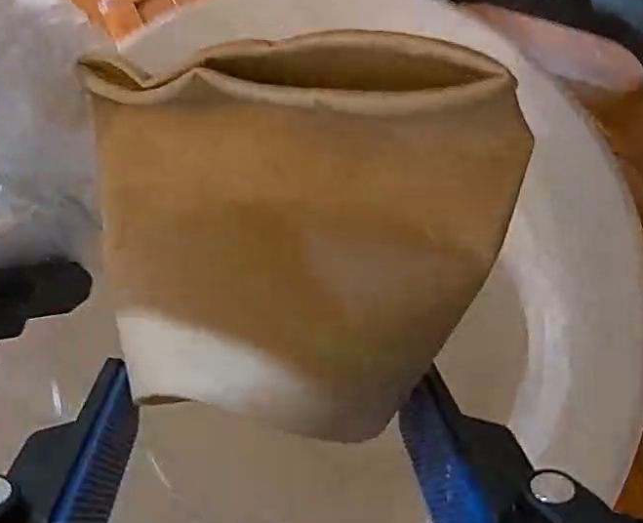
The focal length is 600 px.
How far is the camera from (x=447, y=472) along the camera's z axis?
0.100 m

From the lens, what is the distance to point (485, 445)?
0.320 ft

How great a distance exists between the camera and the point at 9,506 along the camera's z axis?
0.072 metres

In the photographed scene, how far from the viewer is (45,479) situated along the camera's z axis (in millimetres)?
82

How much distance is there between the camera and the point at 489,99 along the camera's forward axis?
0.085m

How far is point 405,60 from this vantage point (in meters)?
0.088
